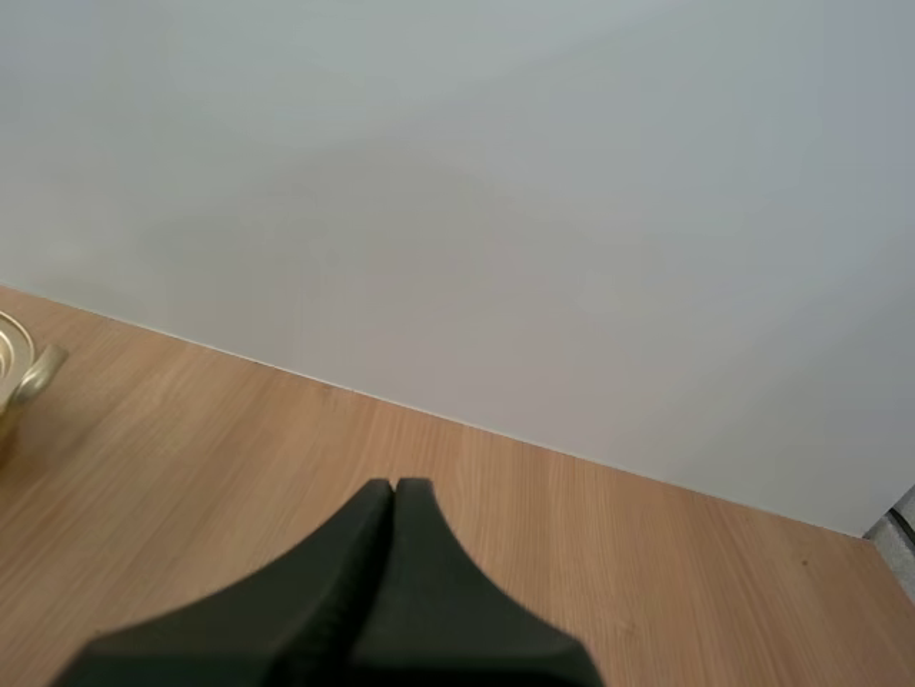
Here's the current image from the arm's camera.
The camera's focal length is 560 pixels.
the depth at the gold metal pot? roughly 33.0 centimeters
